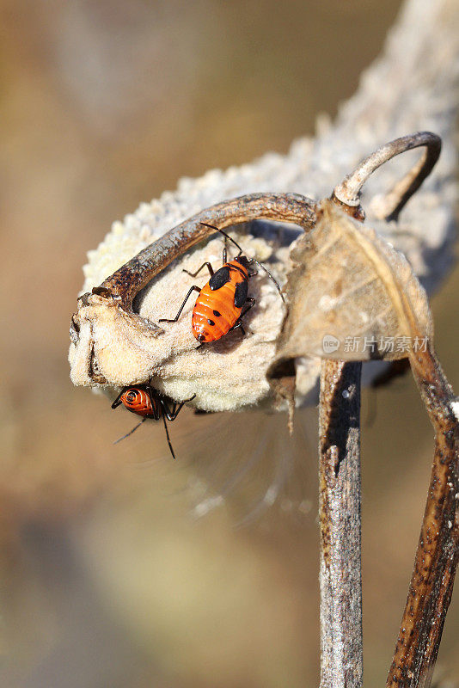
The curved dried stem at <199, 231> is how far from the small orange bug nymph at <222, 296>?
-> 0.8 centimetres
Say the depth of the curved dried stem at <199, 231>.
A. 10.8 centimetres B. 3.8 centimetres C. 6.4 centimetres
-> A. 10.8 centimetres
